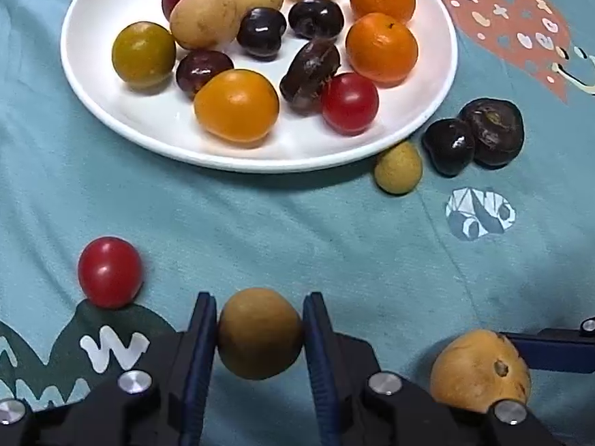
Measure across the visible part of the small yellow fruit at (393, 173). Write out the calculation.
Physical size ≈ 2.8 cm
Edge pixels: (375, 183), (422, 158)
Size in pixels = sqrt((422 - 375)^2 + (183 - 158)^2) = 53 px
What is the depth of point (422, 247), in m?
0.203
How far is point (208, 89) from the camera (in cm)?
20.3
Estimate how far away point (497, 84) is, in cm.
26.1
